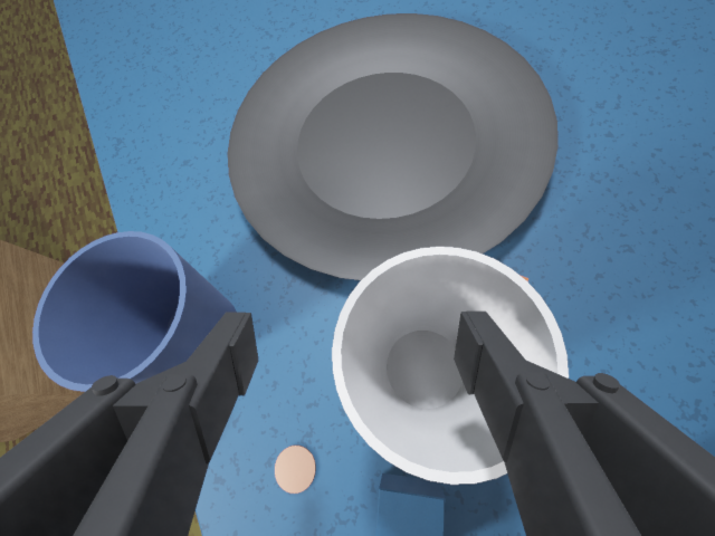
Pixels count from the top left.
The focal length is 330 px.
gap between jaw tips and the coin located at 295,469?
14.0 cm

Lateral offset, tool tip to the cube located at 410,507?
2.6 cm to the right

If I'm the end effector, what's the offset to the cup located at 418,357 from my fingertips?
3.9 cm to the right; 7.5 cm down; 7.8 cm forward

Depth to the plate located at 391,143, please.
26.8 cm

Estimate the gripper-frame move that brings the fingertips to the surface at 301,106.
4.7 cm to the left; 7.1 cm up; 23.4 cm forward

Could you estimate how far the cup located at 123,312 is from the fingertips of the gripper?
17.7 cm

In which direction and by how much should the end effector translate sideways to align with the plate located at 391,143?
2.9 cm to the right

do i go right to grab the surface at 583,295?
yes

